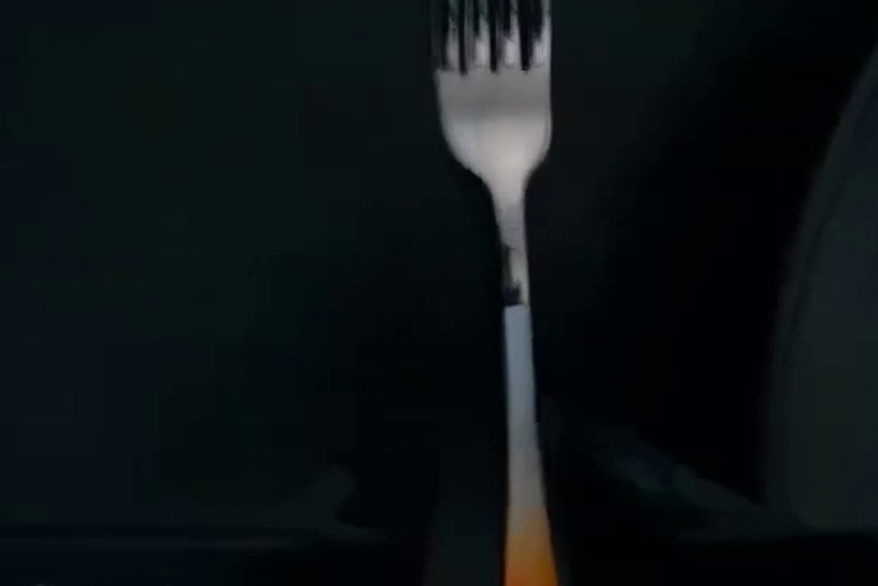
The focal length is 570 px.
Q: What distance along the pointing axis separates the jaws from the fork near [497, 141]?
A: 0.6 in
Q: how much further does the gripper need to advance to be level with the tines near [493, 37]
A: 0.7 in
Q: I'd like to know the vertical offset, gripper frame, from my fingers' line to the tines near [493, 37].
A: 2.7 in up
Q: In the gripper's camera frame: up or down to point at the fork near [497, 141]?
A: up
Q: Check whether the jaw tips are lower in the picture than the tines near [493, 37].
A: yes
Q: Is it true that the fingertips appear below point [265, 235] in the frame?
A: yes
